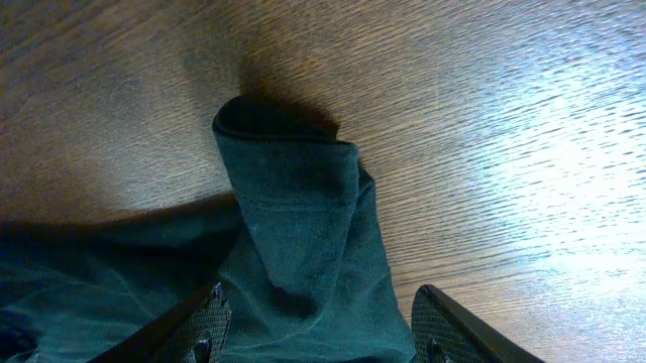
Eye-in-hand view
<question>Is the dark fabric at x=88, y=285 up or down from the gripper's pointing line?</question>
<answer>In the gripper's frame, pointing straight at the dark fabric at x=88, y=285 requires the gripper to move down.</answer>
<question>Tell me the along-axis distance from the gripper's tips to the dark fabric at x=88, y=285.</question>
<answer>The gripper's remaining advance to be level with the dark fabric at x=88, y=285 is 85 millimeters.</answer>
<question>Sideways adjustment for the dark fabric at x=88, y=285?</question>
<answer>To be in line with the dark fabric at x=88, y=285, the fingertips should slide 146 millimeters left.</answer>
